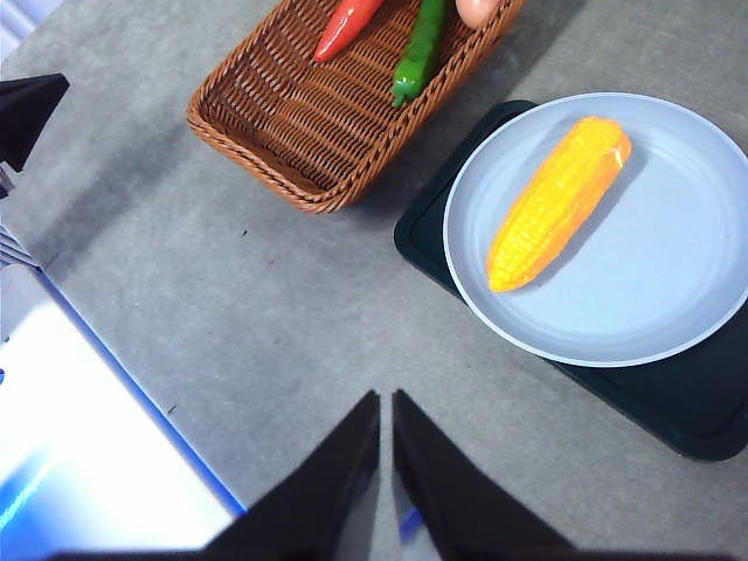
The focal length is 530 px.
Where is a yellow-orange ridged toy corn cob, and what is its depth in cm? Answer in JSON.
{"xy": [559, 202], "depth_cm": 33.7}
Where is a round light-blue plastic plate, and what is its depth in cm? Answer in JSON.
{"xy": [666, 292], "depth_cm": 33.6}
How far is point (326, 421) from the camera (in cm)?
37.7
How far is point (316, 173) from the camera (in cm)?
45.2
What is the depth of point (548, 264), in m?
0.367
